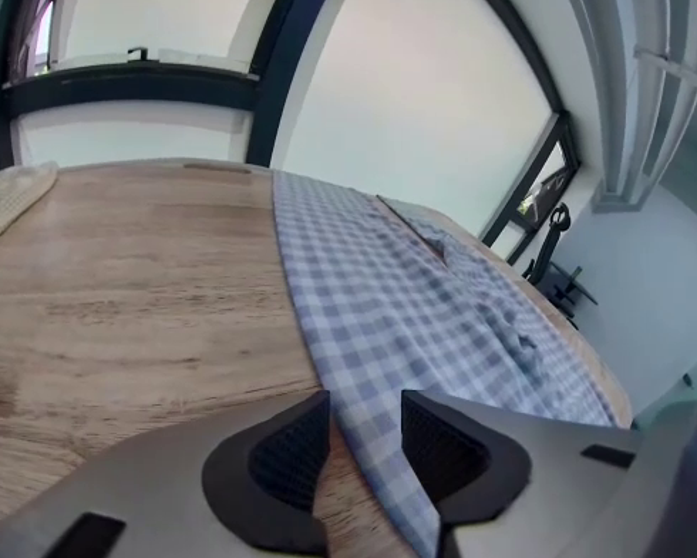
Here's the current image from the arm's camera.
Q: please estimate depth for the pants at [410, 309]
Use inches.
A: 7.8 in
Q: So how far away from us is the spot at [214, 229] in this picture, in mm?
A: 195 mm
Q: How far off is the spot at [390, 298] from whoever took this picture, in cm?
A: 20.1 cm
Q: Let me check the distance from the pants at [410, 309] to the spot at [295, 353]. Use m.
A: 0.118 m
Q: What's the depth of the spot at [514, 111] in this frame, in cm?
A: 88.0 cm
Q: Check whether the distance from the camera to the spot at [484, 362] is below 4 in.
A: Nope
